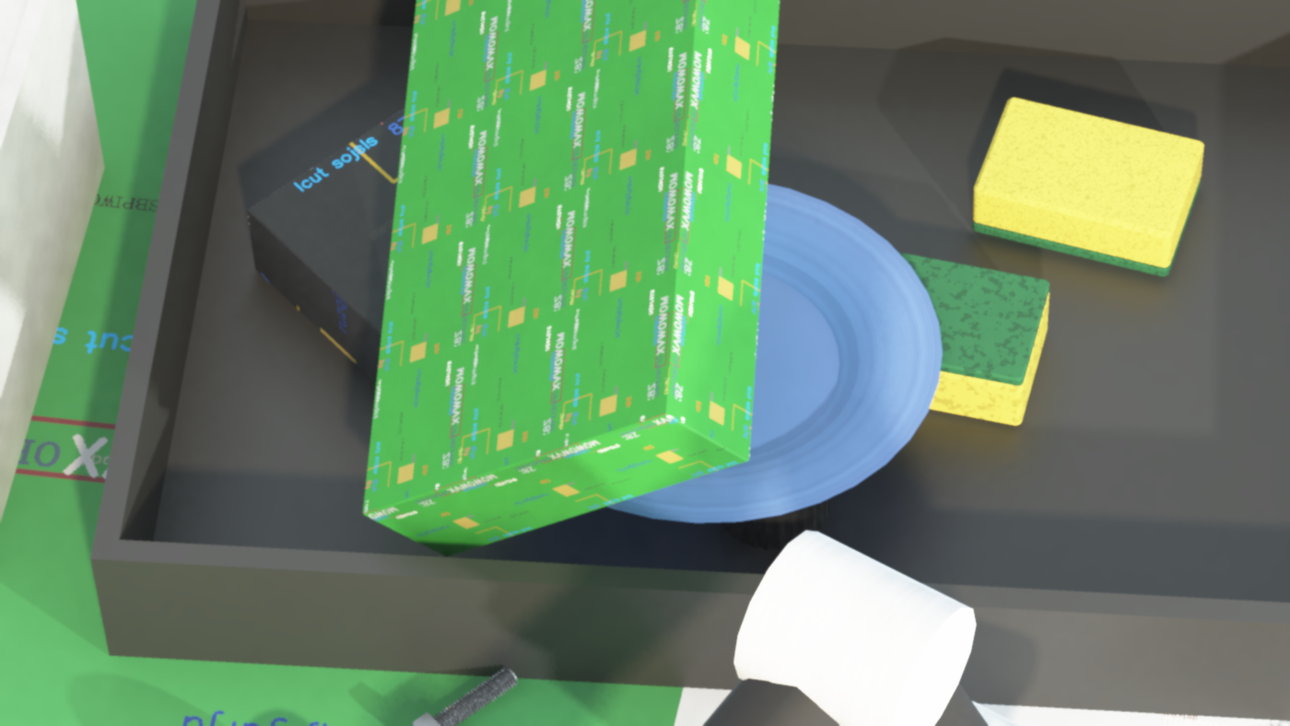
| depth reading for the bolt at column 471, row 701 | 2.2 metres |
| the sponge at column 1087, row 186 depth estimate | 2.4 metres |
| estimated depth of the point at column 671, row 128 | 2.1 metres |
